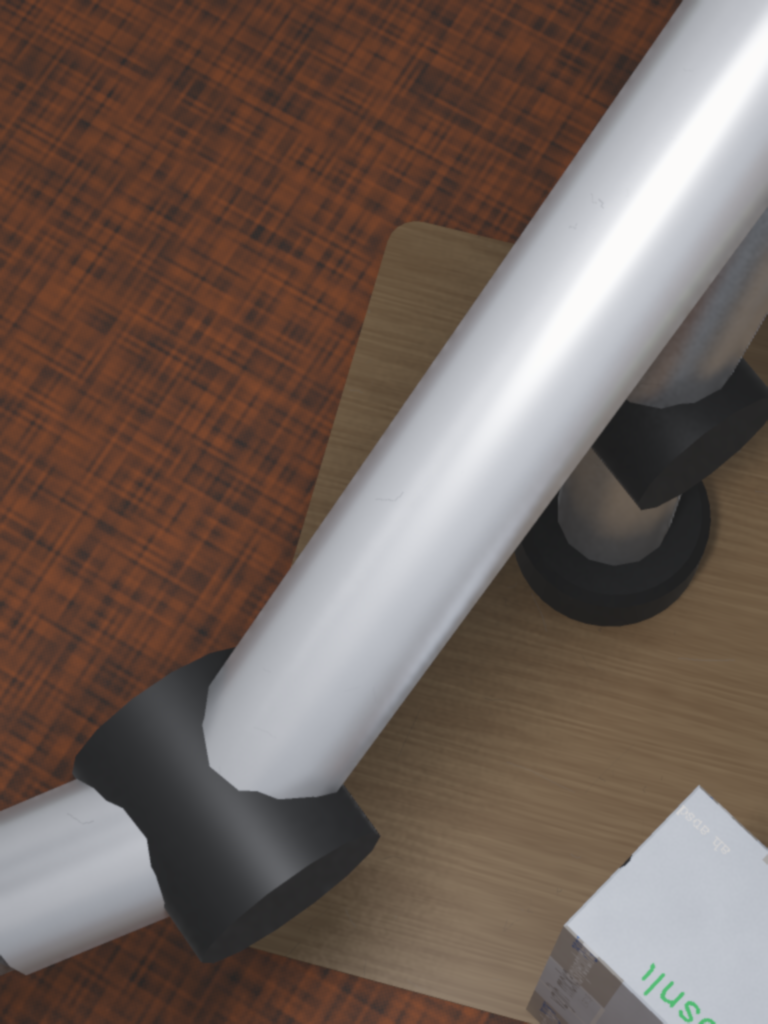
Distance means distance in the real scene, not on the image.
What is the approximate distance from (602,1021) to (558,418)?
281 millimetres

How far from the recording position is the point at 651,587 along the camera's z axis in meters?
0.903

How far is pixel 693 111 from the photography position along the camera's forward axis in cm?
53.0

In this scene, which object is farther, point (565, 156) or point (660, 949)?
point (565, 156)

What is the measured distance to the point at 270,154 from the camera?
3.305 feet

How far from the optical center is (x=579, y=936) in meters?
0.687

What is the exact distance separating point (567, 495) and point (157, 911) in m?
0.305

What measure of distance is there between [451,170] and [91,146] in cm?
15.9

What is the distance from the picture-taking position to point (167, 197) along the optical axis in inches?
39.39

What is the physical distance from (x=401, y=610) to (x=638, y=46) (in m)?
0.511

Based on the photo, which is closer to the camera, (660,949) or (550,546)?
(660,949)

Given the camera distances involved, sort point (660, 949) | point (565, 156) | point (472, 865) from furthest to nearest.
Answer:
point (565, 156)
point (472, 865)
point (660, 949)

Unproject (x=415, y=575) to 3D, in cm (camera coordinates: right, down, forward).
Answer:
(0.8, 1.6, 57.9)

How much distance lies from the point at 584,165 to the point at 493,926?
0.423 metres

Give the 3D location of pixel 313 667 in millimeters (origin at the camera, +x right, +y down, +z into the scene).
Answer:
(-18, 40, 592)

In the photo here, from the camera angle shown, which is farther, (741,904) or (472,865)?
(472,865)

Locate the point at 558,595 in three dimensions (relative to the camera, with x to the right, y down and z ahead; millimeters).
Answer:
(70, 33, 912)

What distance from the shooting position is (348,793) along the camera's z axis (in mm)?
633

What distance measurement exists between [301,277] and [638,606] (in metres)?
0.211

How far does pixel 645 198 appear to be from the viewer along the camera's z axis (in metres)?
0.537

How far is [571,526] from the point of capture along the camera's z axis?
89.1 centimetres

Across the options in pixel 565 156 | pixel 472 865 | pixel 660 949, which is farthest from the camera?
pixel 565 156

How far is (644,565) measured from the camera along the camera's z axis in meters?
0.906
